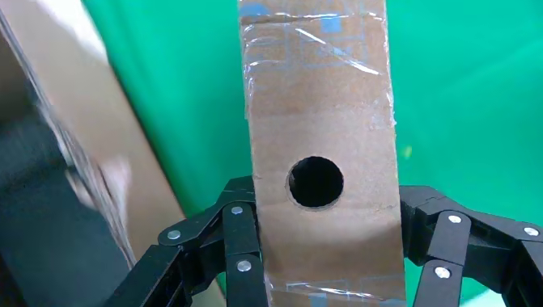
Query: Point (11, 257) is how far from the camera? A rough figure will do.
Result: 425 mm or so.
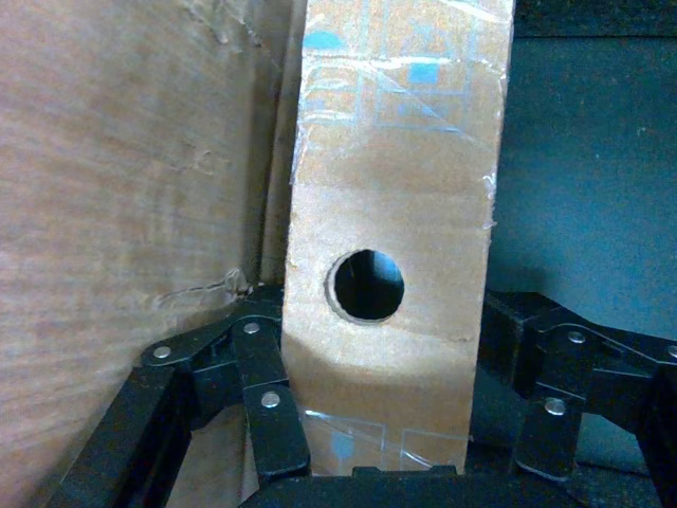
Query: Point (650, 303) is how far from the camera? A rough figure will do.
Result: 220 mm or so.
